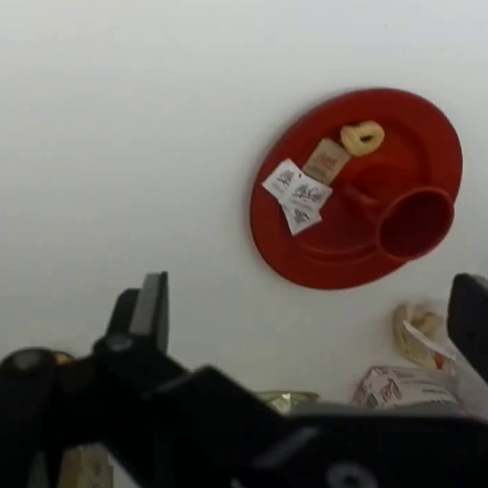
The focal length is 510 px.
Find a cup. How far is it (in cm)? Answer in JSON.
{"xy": [415, 225], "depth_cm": 60.3}
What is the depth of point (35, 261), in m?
0.582
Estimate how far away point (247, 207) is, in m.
0.596
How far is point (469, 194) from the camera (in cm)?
64.6
